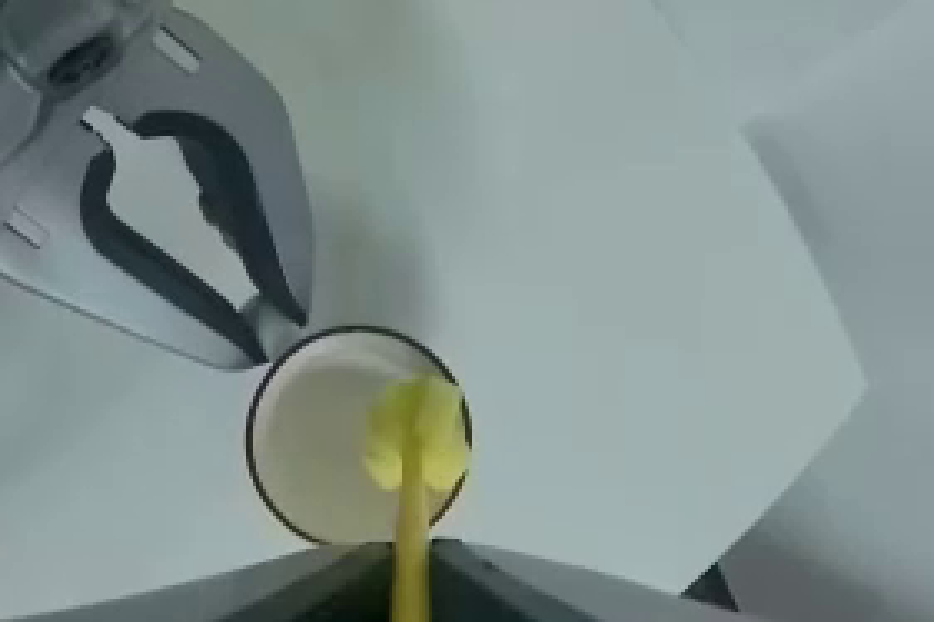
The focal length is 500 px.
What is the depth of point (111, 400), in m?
0.238
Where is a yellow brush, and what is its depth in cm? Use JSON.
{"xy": [407, 437], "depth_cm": 15.0}
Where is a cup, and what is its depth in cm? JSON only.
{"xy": [304, 437], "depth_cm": 16.8}
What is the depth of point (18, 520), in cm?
21.9
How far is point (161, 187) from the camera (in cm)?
26.0
